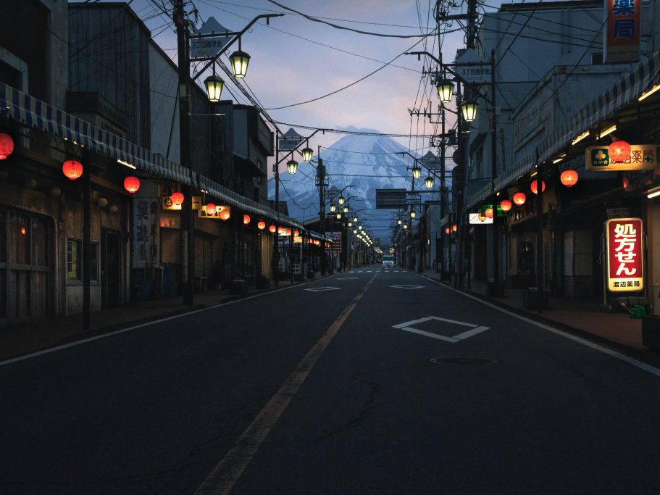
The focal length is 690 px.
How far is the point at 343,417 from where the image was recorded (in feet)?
19.2

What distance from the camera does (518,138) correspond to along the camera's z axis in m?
34.5

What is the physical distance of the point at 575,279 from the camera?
935 inches

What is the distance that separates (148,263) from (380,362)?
15.5 metres

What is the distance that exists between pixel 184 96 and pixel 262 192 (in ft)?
122

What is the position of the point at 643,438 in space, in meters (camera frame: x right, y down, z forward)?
(2.33, 1.42, 5.09)

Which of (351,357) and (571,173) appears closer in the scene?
(351,357)

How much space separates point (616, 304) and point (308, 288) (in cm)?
1884

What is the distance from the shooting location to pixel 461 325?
45.7 ft

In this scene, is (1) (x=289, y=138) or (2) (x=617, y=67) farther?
(1) (x=289, y=138)

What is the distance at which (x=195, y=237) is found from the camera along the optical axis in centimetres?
3342

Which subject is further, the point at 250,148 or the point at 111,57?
the point at 250,148

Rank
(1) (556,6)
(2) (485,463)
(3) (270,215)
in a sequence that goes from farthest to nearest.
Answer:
(1) (556,6)
(3) (270,215)
(2) (485,463)

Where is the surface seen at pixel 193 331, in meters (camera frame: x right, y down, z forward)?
(-2.67, 1.64, 13.50)

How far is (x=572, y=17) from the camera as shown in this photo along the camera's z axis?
141 ft

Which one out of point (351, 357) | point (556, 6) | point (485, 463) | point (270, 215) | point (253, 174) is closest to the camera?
point (485, 463)

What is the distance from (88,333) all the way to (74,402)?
660cm

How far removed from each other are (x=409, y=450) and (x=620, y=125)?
11433mm

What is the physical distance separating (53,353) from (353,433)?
6799mm

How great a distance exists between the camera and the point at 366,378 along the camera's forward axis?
7.76 metres

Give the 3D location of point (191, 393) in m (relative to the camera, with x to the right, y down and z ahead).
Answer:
(-1.41, 1.48, 7.04)

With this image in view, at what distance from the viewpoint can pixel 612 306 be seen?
16290mm

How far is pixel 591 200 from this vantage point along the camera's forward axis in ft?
61.7
